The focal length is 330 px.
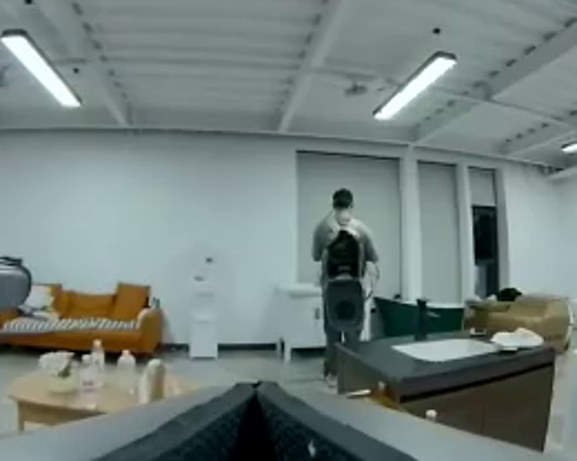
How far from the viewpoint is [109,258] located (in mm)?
3539

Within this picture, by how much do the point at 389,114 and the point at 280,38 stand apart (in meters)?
1.267

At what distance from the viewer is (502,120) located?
12.695 feet

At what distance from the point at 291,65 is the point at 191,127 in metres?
1.485

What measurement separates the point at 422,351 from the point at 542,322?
9.695 ft

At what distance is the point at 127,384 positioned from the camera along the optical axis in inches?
53.56

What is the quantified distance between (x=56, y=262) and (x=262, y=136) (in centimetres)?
294.3

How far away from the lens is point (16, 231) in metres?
3.289

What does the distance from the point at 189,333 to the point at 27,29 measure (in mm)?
3217

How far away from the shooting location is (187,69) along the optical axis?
2867 mm

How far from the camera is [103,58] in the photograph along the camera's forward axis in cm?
254.1

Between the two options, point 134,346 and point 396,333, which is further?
point 396,333

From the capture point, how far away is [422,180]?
4.672m

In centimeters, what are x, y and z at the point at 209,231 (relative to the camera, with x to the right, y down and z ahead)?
(-91.2, 1.5, 382.3)

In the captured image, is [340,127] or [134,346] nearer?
[134,346]

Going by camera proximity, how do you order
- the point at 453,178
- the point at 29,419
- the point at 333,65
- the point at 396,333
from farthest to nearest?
the point at 453,178 > the point at 396,333 > the point at 333,65 > the point at 29,419

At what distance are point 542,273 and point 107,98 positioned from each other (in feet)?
21.297

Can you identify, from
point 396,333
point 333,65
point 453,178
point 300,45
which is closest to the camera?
point 300,45

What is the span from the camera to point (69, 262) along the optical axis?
3426 millimetres

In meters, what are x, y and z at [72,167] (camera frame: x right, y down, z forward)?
(-2.593, -0.765, 3.520)

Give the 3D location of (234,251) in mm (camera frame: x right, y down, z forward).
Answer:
(-629, 248, 3862)

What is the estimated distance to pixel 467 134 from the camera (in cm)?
441.2

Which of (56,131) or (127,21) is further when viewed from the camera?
(56,131)
